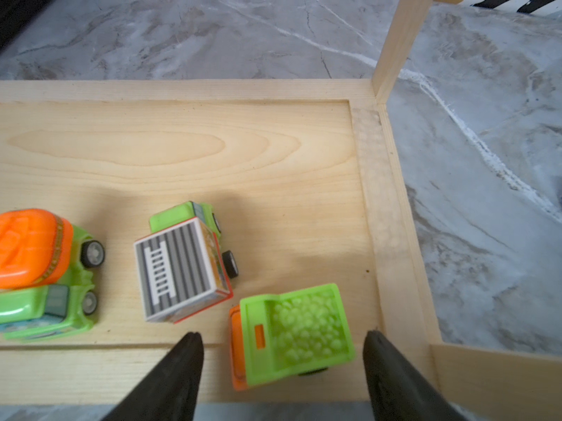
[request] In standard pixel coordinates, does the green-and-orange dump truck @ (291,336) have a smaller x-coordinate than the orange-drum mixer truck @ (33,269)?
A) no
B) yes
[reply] A)
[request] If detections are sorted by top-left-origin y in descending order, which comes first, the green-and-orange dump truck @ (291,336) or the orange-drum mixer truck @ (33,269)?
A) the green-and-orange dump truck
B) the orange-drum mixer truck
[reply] A)
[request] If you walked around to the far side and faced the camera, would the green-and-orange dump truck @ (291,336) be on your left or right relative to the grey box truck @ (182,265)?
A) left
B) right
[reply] A)
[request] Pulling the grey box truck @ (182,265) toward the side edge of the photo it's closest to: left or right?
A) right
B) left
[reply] B)
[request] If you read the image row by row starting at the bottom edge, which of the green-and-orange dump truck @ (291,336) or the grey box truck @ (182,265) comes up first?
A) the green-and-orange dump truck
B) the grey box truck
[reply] A)
